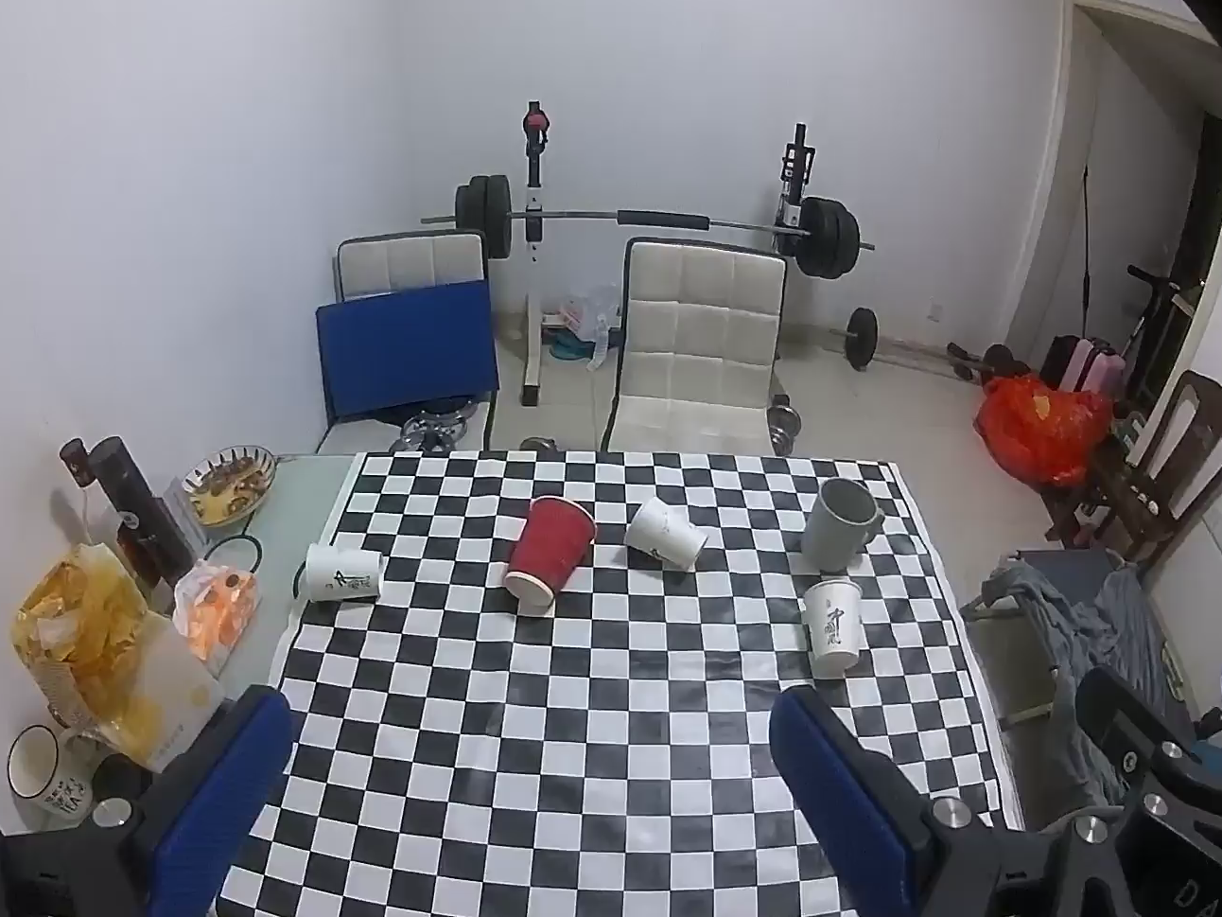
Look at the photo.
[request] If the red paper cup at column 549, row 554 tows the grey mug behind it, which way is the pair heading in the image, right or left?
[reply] Left
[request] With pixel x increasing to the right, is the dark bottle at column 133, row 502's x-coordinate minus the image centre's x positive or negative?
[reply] Negative
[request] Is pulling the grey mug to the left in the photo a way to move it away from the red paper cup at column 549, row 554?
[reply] No
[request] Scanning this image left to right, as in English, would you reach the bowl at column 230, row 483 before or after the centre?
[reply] Before
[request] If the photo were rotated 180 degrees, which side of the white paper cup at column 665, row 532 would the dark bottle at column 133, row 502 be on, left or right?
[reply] Right
